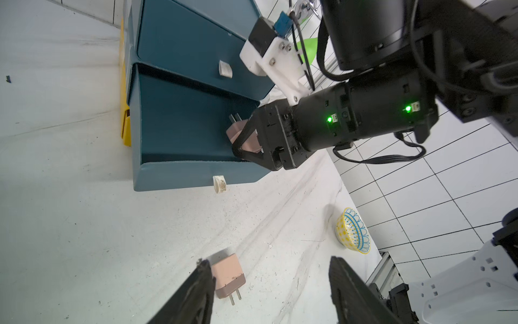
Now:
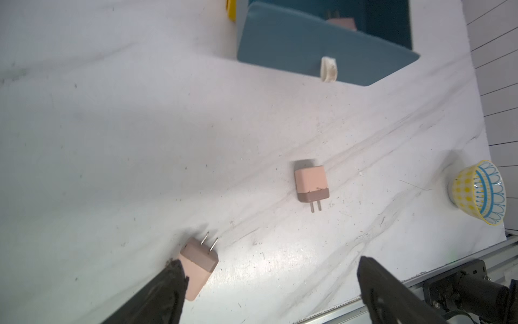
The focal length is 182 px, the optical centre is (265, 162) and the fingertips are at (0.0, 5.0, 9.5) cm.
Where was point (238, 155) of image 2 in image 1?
[144, 273]
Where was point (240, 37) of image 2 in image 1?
[136, 178]
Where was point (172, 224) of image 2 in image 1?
out of view
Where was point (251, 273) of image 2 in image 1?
out of view
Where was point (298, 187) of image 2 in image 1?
[215, 284]
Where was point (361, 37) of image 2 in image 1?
[235, 163]
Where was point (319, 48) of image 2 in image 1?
[208, 172]
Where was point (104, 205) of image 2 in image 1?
out of view
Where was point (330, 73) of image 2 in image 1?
[221, 186]
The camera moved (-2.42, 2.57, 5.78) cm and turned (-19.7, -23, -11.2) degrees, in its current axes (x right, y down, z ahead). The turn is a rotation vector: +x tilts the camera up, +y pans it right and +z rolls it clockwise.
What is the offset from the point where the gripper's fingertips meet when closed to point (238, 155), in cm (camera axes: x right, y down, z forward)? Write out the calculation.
In image 1: (144, 273)
Lens distortion: small, but non-square pixels can throw off triangulation
Estimated depth ≈ 24.9 cm
Right of the camera ≈ -3.8 cm
Down from the camera ≈ -0.8 cm
From the fingertips = (right, down, depth) - fingertips = (-3.8, -0.8, 24.9) - (0.0, 5.0, 9.5) = (-3.8, -5.8, 15.4) cm
Is that point where the fingertips would close? no
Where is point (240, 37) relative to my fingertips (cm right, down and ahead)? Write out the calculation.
In image 1: (136, 178)
Lens distortion: small, but non-square pixels can throw off triangulation
Estimated depth ≈ 15.8 cm
Right of the camera ≈ -2.2 cm
Down from the camera ≈ -10.2 cm
From the fingertips = (right, down, depth) - fingertips = (-2.2, -10.2, 15.8) - (0.0, 5.0, 9.5) = (-2.2, -15.2, 6.3) cm
Is that point where the fingertips would close? no
